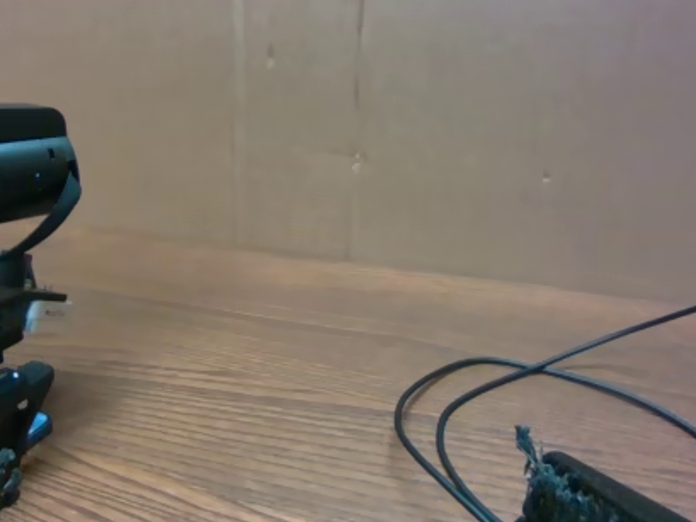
### Report the depth value at the spot at pixel (317,516).
317 mm.

### What depth would a depth sensor at the camera report for the spot at pixel (174,468)?
340 mm.

### cardboard wall visible?
Yes.

